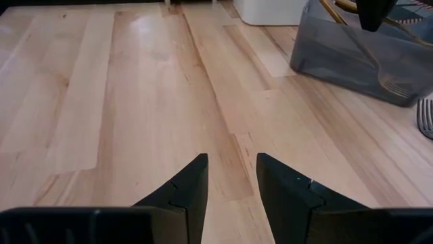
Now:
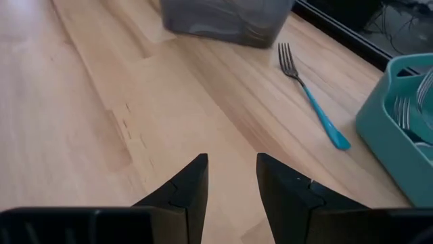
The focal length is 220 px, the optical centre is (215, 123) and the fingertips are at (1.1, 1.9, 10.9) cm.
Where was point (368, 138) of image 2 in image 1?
out of view
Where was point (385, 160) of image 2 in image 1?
out of view
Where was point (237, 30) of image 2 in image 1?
[369, 82]
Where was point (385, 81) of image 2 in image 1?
out of view
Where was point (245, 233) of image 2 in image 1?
out of view
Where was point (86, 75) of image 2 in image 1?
[213, 97]
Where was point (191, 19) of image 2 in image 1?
[319, 63]
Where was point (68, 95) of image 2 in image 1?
[197, 113]
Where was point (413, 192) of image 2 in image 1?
out of view
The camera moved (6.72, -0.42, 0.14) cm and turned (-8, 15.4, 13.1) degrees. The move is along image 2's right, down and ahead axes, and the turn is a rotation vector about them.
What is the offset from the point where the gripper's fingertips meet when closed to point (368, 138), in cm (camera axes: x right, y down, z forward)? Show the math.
Match in image 1: out of view, so can't triangulate
Estimated depth ≈ 23.6 cm
Right of the camera ≈ 16.6 cm
Down from the camera ≈ 1.6 cm
Offset = (right, down, depth) - fingertips = (16.6, 1.6, 23.6) - (1.1, 1.9, 10.9) = (15.5, -0.3, 12.7) cm
Between the fingers? no
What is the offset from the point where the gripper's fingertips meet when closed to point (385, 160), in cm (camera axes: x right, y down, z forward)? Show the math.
Match in image 1: out of view, so can't triangulate
Estimated depth ≈ 21.7 cm
Right of the camera ≈ 17.1 cm
Down from the camera ≈ 3.7 cm
Offset = (right, down, depth) - fingertips = (17.1, 3.7, 21.7) - (1.1, 1.9, 10.9) = (16.0, 1.8, 10.8) cm
Between the fingers? no
